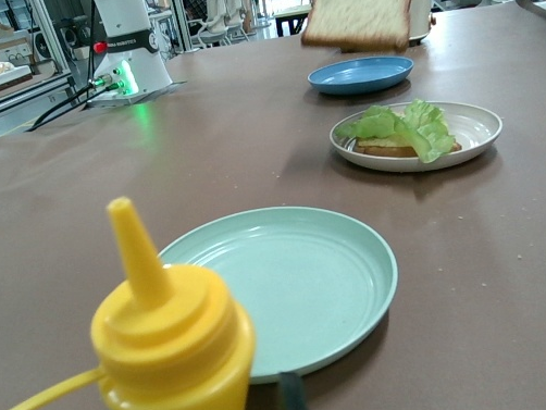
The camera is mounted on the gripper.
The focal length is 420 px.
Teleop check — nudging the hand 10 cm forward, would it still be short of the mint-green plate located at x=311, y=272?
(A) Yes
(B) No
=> (A)
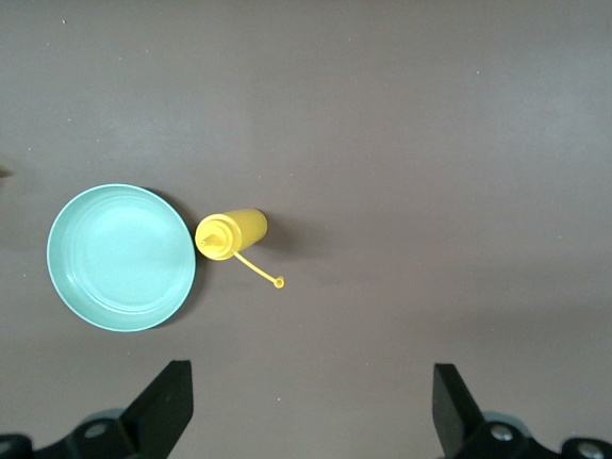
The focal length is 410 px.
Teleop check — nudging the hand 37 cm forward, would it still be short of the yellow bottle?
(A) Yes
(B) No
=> (B)
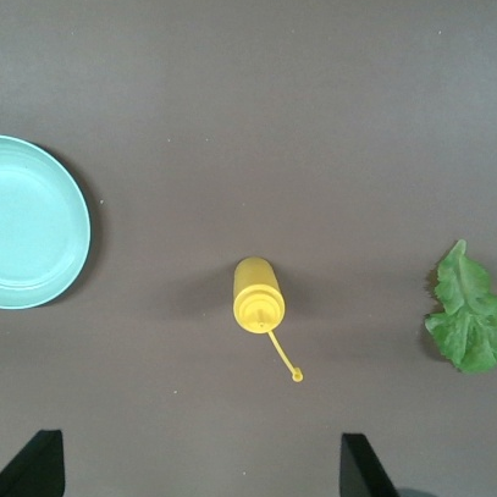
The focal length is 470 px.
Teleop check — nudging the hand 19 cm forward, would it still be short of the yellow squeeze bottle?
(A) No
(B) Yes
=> (B)
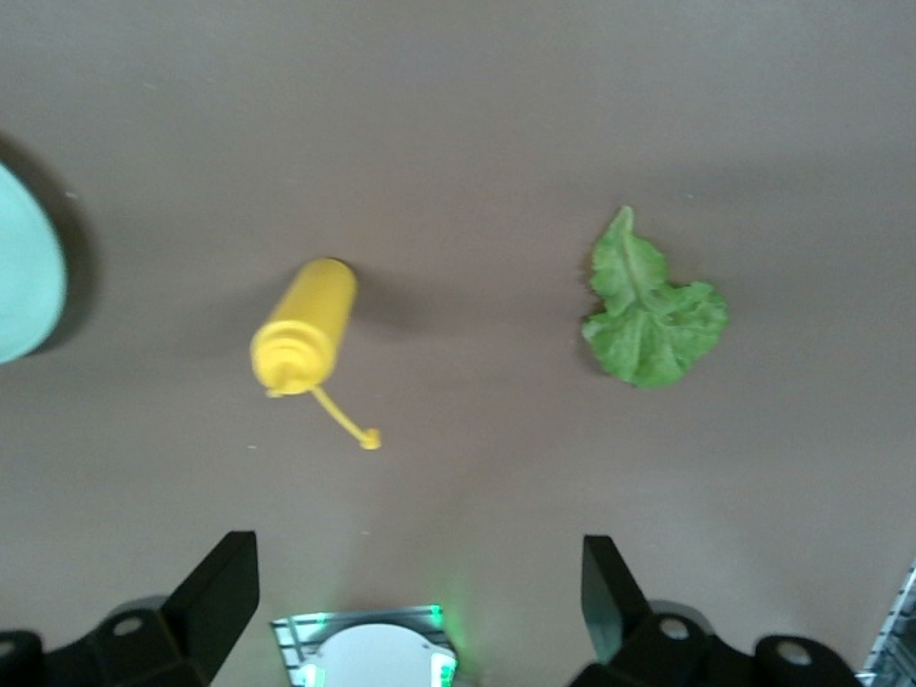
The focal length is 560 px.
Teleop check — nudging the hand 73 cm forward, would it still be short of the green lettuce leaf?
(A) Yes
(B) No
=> (B)
